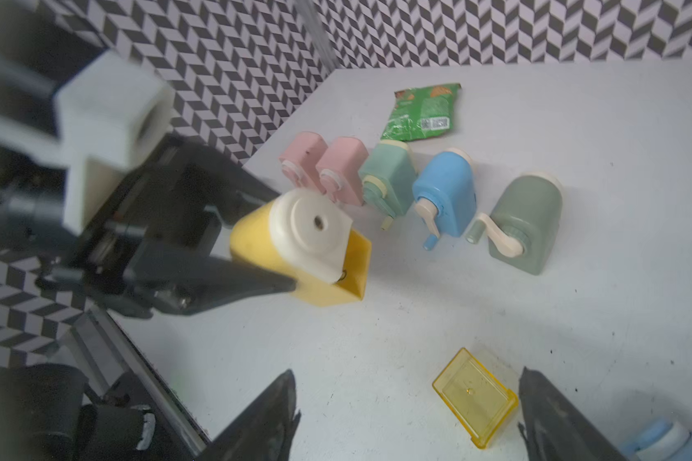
TCP to the pale blue pencil sharpener at (x=444, y=192) along tool axis:
22.1 cm
claw alignment to the yellow pencil sharpener at (x=296, y=237):
5.9 cm left, 0.8 cm up
tool tip to the yellow pencil sharpener at (x=296, y=237) along axis:
7.8 cm
the pale blue pencil sharpener at (x=444, y=192) left/right of gripper:
Right
